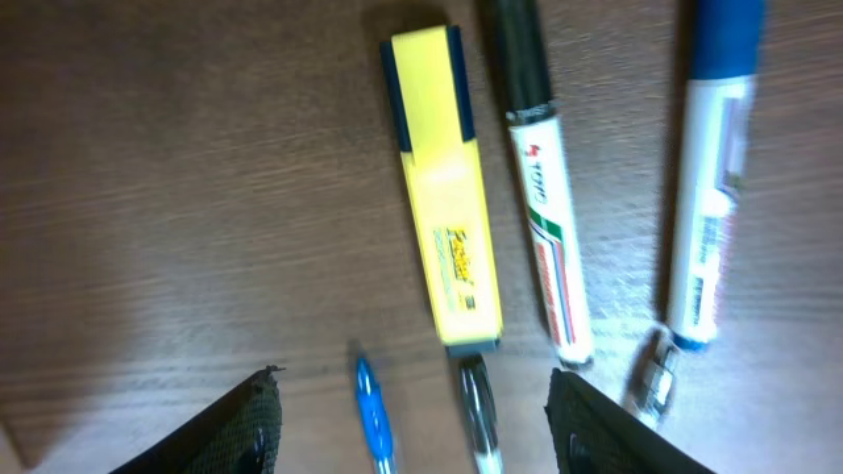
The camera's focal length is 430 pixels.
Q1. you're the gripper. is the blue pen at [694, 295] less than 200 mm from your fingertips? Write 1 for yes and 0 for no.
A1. 1

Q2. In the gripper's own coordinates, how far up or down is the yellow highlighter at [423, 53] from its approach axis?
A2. You'd move 7 cm up.

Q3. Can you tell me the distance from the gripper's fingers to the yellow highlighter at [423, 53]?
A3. 9 cm, roughly.

